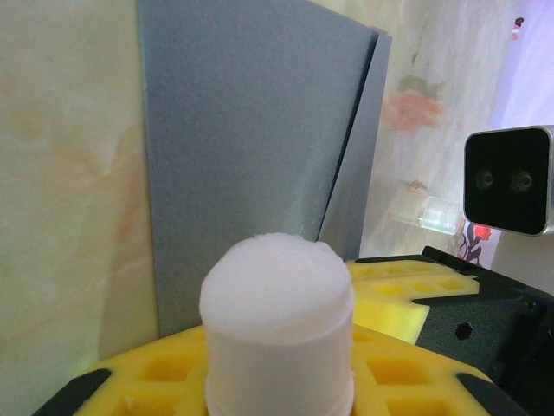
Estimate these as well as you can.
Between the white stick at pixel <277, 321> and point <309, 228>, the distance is 7.5 cm.
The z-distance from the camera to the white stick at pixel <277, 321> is 4.6 cm.
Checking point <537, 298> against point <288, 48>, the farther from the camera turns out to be point <537, 298>.
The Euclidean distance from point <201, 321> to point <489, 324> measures 9.1 cm.
